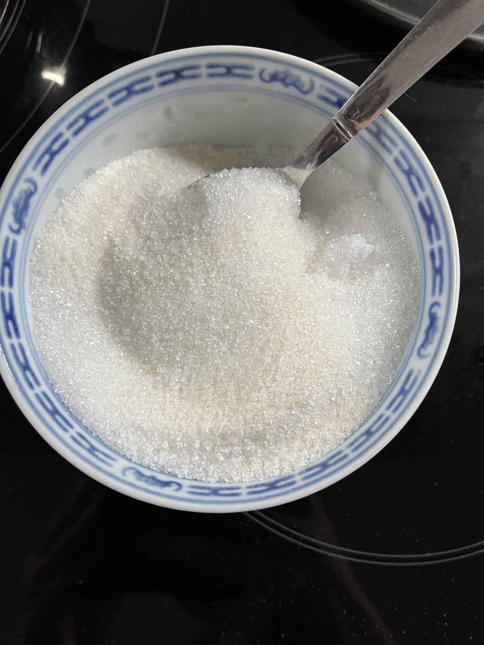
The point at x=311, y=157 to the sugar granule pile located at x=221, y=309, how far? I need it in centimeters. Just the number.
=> 4.6
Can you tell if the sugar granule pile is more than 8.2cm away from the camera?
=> Yes.
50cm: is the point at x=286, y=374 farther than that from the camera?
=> No.
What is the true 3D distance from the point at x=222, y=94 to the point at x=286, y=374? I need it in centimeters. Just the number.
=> 7.3
